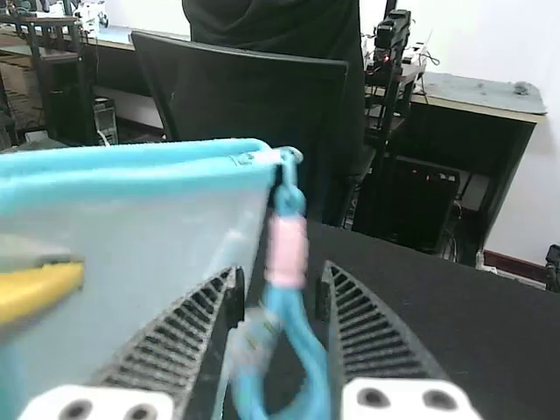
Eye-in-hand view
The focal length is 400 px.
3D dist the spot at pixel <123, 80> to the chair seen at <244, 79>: 193.6 cm.
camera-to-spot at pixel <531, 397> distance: 30.5 cm.
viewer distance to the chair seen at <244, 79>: 75.1 cm.
